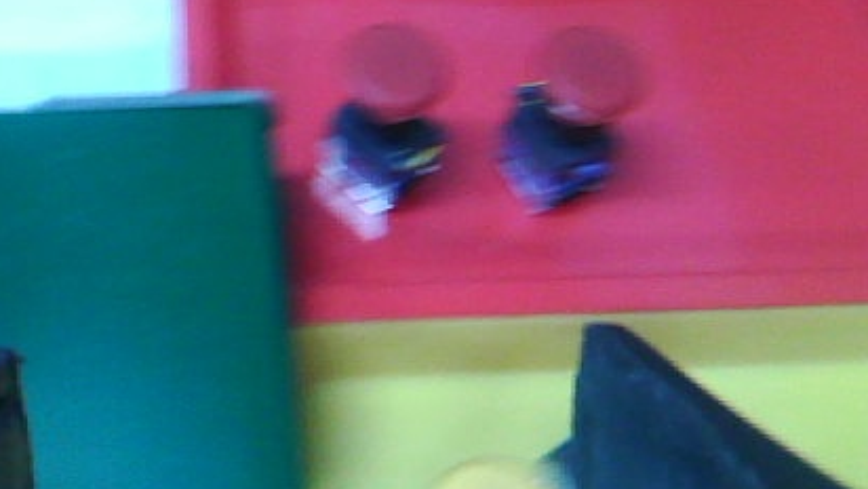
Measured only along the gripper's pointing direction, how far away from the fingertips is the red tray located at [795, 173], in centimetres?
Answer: 29.7
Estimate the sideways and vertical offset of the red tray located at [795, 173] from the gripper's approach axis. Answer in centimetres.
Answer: right by 20.7; down by 9.5
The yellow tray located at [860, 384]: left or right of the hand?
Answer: right
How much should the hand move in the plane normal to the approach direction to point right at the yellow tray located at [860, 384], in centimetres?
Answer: right by 20.8; down by 15.0
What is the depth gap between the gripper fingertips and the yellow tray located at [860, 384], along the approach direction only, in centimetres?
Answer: 22.6
